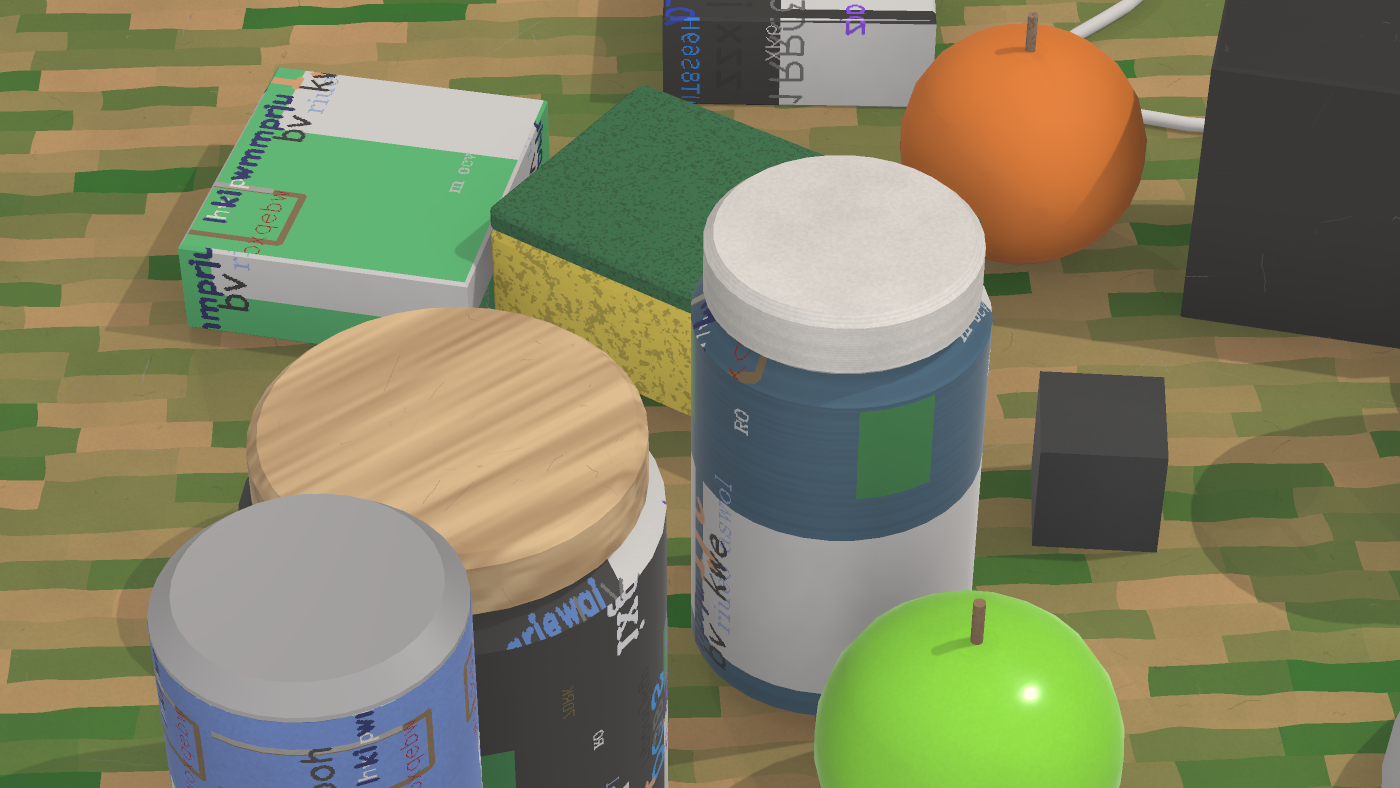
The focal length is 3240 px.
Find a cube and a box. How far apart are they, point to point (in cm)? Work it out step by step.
Cube: at (1099, 461), depth ≈ 71.9 cm
Box: at (356, 205), depth ≈ 79.2 cm
Offset in the image plane ≈ 18.3 cm
Depth offset = 79.2 - 71.9 = 7.3 cm
Total distance = √(offset in the image plane² + depth offset²) = √(18.3² + 7.3²) = 19.7 cm
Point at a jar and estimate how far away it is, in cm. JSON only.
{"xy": [515, 513], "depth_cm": 57.7}
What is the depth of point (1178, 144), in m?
0.856
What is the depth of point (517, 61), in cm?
88.5
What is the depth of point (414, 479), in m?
0.584
